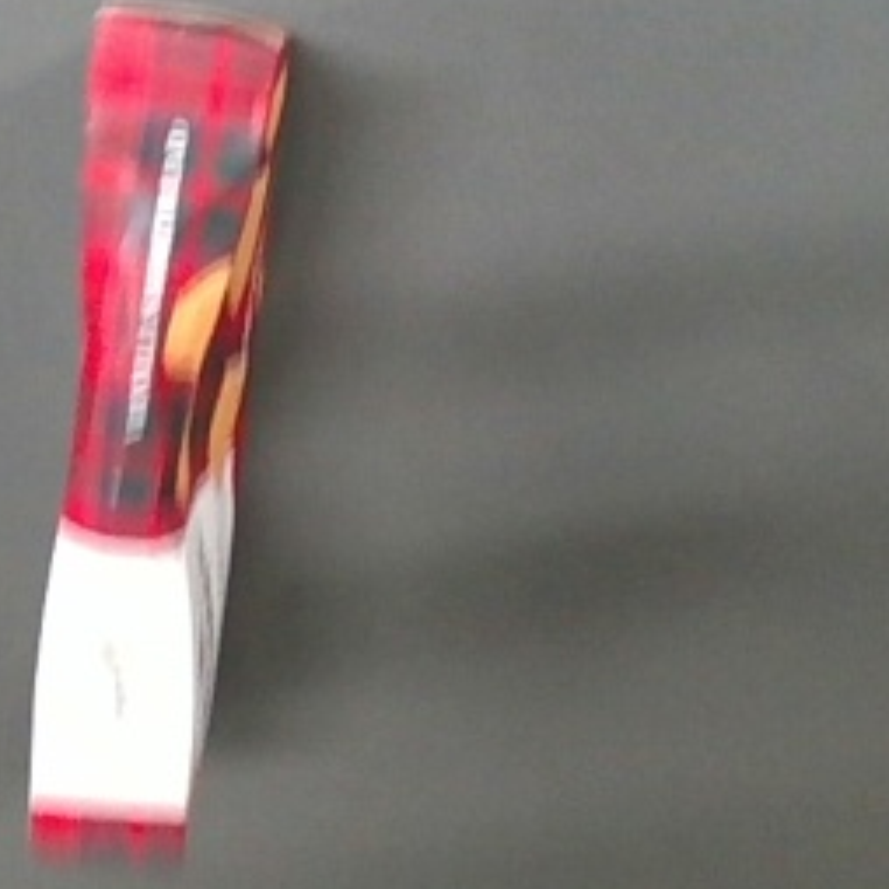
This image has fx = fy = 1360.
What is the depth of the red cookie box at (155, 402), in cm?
35.3
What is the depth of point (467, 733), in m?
0.47
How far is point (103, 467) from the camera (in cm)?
33.9
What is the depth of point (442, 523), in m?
0.44
